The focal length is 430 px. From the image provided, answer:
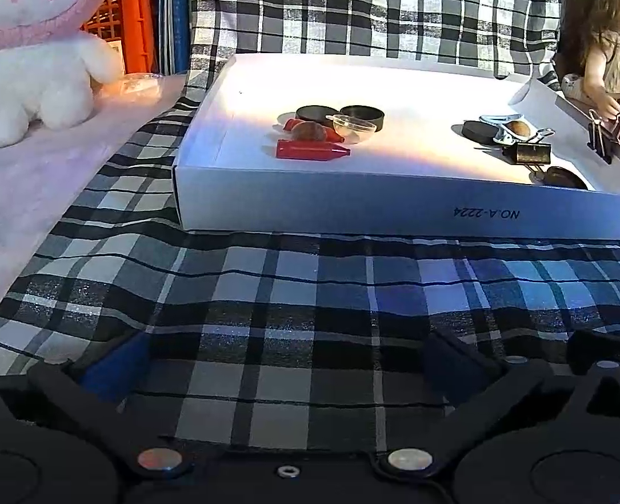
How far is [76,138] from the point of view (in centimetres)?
29.9

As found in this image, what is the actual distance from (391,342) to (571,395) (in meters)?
0.088

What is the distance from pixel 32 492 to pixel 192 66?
38.9cm

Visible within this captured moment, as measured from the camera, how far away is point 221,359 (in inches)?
5.94

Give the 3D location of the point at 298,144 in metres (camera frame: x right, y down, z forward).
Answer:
(-0.007, -0.068, 0.264)

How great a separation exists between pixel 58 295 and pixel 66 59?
27.2 cm

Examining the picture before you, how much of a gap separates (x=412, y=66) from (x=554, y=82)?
0.164 m

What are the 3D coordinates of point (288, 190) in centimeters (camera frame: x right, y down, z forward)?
(-0.9, -2.8, 19.2)

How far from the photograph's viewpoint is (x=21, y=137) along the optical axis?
308mm

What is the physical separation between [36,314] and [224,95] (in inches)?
8.62

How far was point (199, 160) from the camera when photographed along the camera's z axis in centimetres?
21.8

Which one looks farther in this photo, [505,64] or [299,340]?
[505,64]

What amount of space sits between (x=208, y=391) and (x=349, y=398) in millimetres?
49

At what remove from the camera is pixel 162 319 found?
163mm

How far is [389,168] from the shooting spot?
0.264m

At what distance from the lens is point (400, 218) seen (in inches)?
7.92

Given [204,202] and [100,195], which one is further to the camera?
[100,195]

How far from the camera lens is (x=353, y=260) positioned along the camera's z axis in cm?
19.4

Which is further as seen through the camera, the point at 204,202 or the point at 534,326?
the point at 204,202

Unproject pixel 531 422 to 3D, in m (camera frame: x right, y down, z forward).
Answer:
(0.049, 0.038, 0.080)

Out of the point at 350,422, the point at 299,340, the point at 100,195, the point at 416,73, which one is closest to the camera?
the point at 350,422

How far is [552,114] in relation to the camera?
0.334m

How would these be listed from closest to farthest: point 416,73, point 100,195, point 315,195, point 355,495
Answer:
1. point 355,495
2. point 315,195
3. point 100,195
4. point 416,73
